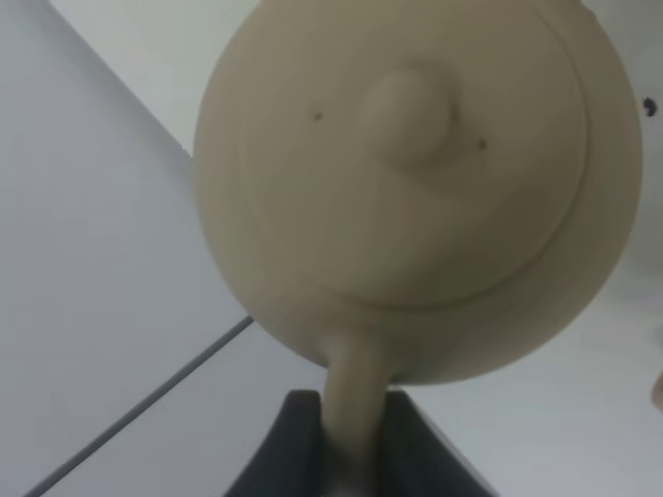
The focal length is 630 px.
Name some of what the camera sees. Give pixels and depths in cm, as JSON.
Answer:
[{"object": "teapot", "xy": [414, 186], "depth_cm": 9.9}]

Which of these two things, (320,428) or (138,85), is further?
(138,85)

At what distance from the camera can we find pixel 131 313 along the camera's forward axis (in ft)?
1.15

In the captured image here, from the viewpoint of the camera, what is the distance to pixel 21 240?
349 millimetres

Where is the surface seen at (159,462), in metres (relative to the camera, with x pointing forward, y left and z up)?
(0.328, 0.092, -0.108)

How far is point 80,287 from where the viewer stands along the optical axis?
35.0 cm

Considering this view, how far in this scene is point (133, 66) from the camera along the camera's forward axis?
0.33 m

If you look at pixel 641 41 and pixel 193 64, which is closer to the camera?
pixel 641 41

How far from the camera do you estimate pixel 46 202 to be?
0.36 m

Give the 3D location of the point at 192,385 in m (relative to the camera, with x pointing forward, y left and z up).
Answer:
(0.341, 0.078, -0.072)

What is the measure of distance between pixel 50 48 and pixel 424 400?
293mm

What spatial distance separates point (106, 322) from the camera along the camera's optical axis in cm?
34.7

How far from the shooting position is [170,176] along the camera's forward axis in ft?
1.21

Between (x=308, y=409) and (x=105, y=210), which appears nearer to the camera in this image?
(x=308, y=409)

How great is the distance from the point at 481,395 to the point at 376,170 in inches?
8.92

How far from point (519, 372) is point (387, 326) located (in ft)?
0.63

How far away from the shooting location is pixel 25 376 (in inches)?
12.98

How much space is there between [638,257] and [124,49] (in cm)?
26.3
